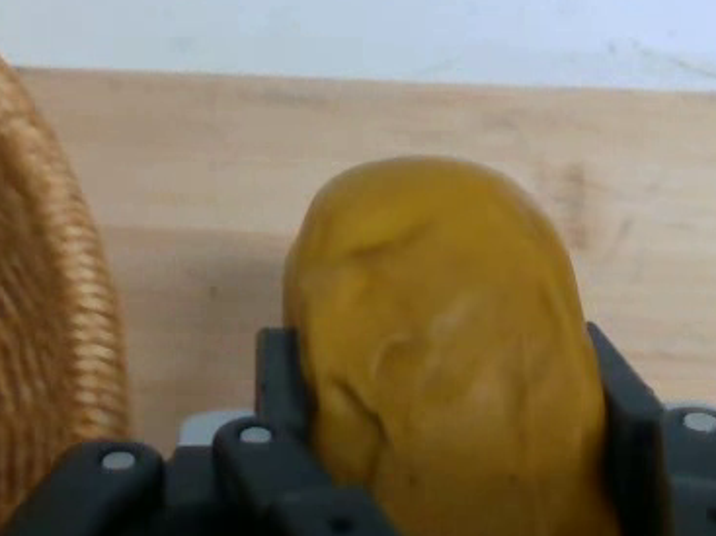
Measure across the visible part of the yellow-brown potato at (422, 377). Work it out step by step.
Real span ~ 4.0 cm
Opposite edges: (313, 399), (589, 344)
Span in pixels = sqrt((589 - 313)**2 + (399 - 344)**2) = 281 px
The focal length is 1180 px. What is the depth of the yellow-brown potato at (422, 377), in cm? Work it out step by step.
Depth = focal length * real span / span in pixels = 1180 * 4.0 / 281 = 16.8 cm
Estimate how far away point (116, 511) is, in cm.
13.1
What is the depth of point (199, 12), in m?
0.333
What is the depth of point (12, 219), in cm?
26.0
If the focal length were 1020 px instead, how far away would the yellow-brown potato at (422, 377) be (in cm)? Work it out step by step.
Depth = focal length * real span / span in pixels = 1020 * 4.0 / 281 = 14.5 cm
